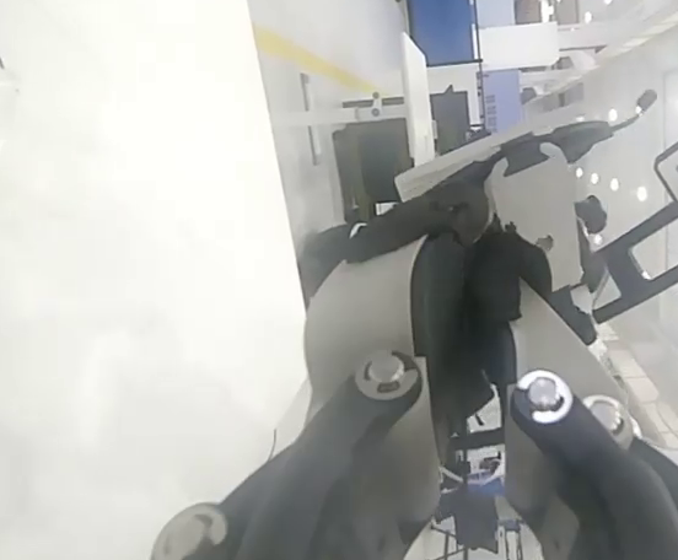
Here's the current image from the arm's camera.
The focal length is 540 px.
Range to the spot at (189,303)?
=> 48.3 centimeters
